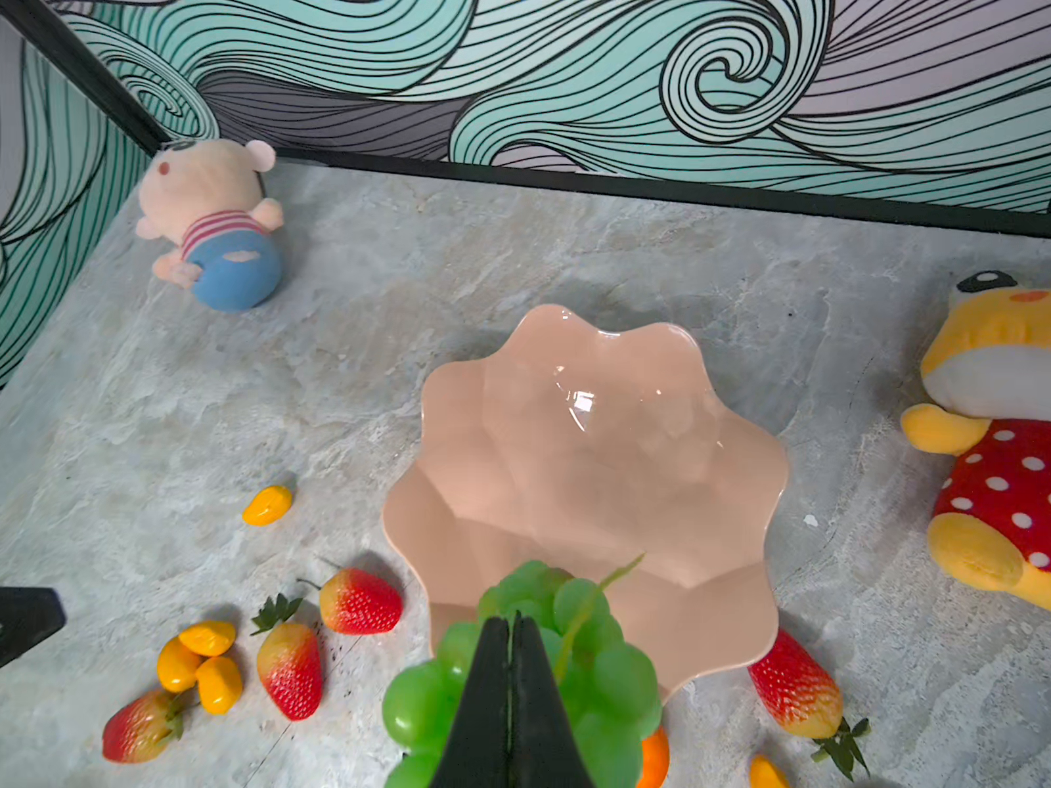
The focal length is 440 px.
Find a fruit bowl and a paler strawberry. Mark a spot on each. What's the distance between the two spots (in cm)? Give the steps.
Fruit bowl: pixel (588, 458), depth: about 34.8 cm
Paler strawberry: pixel (145, 726), depth: about 31.1 cm
Gap across the image: about 36.2 cm
Depth gap = 34.8 - 31.1 = 3.7 cm
Distance = sqrt(gap across the image^2 + depth gap^2) = sqrt(36.2^2 + 3.7^2) = 36.4 cm
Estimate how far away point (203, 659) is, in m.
0.344
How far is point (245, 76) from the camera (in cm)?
50.2
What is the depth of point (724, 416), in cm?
29.6
